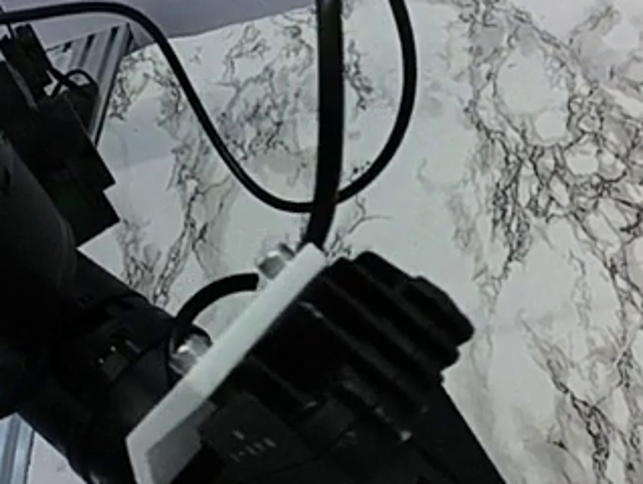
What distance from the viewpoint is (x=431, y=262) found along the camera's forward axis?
411mm

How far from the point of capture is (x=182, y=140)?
21.66 inches

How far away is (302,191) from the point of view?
479 millimetres

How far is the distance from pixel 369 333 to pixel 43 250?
0.326 ft

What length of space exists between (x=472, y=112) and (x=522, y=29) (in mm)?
117

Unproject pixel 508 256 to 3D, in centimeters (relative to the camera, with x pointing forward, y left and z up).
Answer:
(40.0, -11.0, -0.9)

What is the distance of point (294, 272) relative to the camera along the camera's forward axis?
10.2 cm

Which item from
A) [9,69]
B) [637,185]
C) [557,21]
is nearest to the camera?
[9,69]

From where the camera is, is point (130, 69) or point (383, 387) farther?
point (130, 69)

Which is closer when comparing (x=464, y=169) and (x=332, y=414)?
(x=332, y=414)

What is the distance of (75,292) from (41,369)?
2.5 centimetres

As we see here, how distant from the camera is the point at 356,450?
94 mm

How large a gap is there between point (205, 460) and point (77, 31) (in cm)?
68.9

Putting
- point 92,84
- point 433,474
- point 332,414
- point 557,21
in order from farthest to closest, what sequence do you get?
1. point 92,84
2. point 557,21
3. point 433,474
4. point 332,414

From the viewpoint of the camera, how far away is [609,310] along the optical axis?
358 mm

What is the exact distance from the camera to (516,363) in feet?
1.15

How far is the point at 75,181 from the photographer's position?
0.23 meters

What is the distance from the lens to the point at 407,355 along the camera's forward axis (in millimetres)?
99

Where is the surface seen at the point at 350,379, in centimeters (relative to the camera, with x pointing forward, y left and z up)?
(9.6, -0.4, -1.9)

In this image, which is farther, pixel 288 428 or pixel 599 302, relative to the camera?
pixel 599 302

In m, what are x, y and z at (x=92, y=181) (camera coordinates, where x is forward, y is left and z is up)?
(0.237, 0.081, 0.021)

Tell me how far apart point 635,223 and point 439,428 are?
27.3 centimetres

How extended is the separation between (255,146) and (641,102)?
28.9cm
